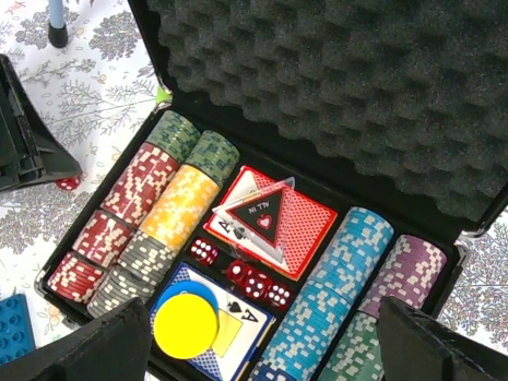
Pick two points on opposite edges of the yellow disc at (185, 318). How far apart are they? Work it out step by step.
Physical size ≈ 4.9 cm
Edge pixels: (185, 294), (185, 358)
Size in the image = 358 - 294 = 64 px
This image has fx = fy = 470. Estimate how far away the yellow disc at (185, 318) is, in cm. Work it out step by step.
Depth = focal length · physical size / size in the image = 470 · 4.9 / 64 = 36.0 cm
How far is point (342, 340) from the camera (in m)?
0.343
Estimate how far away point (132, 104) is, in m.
0.478
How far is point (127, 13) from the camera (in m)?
0.513
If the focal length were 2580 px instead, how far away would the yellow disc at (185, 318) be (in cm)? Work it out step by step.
Depth = focal length · physical size / size in the image = 2580 · 4.9 / 64 = 197.5 cm
